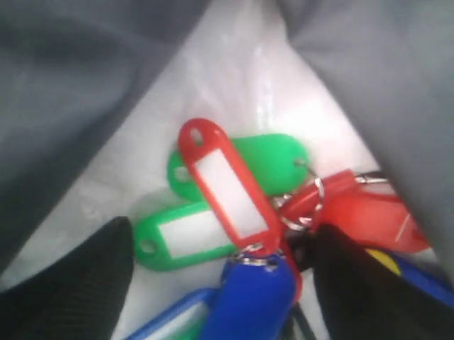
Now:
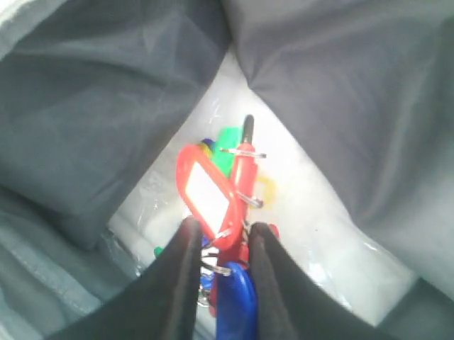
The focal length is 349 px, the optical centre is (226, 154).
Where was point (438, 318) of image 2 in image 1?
out of view
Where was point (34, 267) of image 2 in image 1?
out of view
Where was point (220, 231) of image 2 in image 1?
moved
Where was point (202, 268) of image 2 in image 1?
moved
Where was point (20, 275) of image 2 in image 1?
out of view
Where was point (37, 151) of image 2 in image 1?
out of view
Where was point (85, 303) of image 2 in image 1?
out of view
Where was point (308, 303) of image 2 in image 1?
on the gripper
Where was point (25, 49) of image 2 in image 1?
out of view
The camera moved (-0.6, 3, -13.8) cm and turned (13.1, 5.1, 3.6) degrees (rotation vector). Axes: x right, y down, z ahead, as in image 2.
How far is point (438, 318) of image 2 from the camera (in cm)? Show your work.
Same point in image 1: out of view, so can't triangulate
Depth by eye ~ 21.9 cm
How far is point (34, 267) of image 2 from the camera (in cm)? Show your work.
Same point in image 1: out of view, so can't triangulate
Depth by eye ~ 17.9 cm
